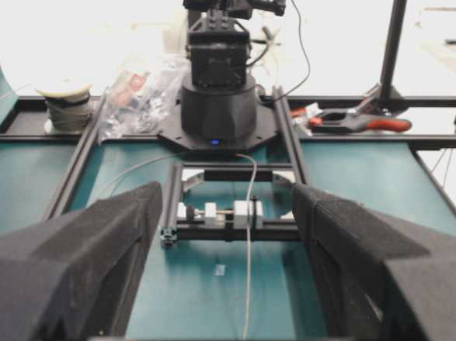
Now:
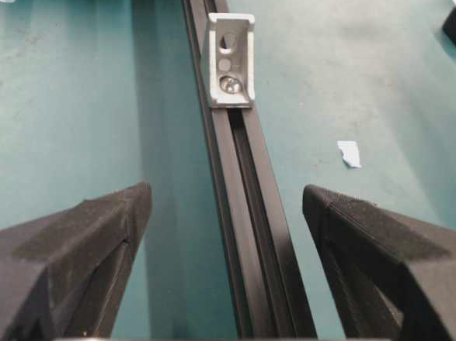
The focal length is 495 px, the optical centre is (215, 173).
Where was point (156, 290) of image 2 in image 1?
out of view
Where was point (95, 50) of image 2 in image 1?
[269, 304]
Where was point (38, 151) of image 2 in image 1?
out of view
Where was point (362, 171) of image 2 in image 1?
out of view
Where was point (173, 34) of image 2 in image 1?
[310, 292]
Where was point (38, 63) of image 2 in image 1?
[242, 313]
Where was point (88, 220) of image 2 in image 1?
on the gripper
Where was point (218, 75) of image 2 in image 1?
hidden
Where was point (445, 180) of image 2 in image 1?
out of view
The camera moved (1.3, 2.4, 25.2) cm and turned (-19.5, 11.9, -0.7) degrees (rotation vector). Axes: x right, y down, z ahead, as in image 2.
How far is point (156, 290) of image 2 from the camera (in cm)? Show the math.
Match in image 1: out of view, so can't triangulate
Depth: about 18.4 cm
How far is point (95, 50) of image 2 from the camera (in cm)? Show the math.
Match in image 1: (269, 304)
Lens distortion: small
Corrected for the turn = (269, 304) rotated by (19.5, -11.9, 0.7) degrees = (164, 132)
Disparity in y = 132 - 50 = 82 px
Pixels from centre = 132 - 173 = -41 px
Depth = (focal length * move down - pixels from centre * move ahead) / disparity = (495 * 2.4 - (-41) * 25.2) / 82 = (1188 - (-1033.2)) / 82 = 2221.2 / 82 = 27.1 cm
